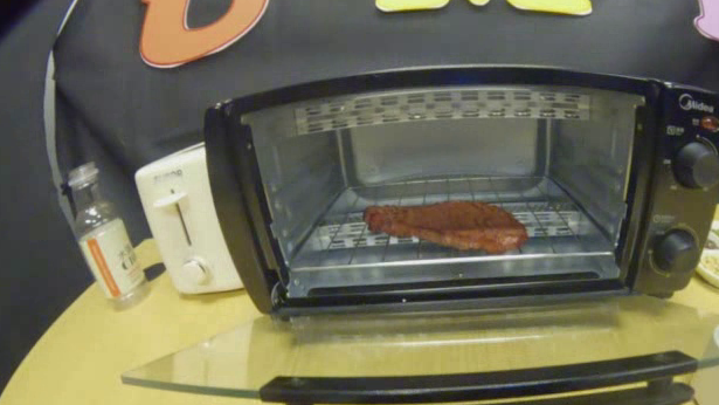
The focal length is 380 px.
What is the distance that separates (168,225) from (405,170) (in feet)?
0.881

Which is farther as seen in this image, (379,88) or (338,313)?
(338,313)

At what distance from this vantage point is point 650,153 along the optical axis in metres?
0.187

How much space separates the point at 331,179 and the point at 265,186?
0.148 meters

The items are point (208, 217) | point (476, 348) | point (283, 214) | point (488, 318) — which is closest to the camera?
point (476, 348)

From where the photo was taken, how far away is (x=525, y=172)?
0.407 meters

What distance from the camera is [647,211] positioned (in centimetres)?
19.8

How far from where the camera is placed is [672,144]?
17.6 cm

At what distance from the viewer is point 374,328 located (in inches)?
10.27

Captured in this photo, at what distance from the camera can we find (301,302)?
26.4 cm

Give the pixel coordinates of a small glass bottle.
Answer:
(104,241)

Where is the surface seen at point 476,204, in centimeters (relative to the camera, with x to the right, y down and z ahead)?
(9.3, 0.0, 29.5)

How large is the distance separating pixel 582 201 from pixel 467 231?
0.404 feet

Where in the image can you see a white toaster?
[186, 224]

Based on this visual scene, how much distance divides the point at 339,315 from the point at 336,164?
218mm

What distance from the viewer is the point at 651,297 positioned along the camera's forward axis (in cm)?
23.3

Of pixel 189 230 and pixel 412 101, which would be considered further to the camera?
pixel 189 230

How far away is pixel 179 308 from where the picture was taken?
353mm

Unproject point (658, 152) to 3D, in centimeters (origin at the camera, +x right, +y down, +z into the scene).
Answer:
(18.0, -5.0, 18.2)

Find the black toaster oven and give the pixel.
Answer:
(683, 206)
